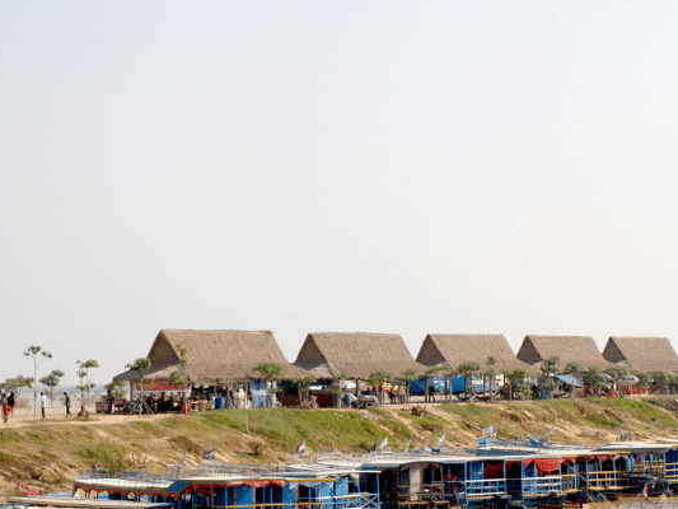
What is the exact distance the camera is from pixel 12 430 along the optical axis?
68.4 m

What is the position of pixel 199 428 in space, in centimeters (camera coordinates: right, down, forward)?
(-911, 1131, 7794)

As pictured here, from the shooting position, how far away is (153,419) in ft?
256

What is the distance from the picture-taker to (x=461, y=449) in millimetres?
74456

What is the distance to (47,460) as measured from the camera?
65549 millimetres

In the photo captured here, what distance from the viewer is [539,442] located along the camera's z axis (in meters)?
77.0

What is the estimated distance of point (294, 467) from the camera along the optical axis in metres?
59.6

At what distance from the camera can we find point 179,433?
75.9 m

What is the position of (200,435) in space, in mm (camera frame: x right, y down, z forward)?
(-8871, 11604, 76556)

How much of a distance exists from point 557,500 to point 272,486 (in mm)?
18592

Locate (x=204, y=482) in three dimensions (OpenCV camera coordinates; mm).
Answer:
(-5822, 9863, 51562)

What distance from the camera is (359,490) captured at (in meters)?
61.5

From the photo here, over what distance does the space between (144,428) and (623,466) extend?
29504 mm

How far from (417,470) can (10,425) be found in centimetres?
2538

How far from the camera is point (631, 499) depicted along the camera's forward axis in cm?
6876

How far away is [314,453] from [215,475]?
83.3 ft
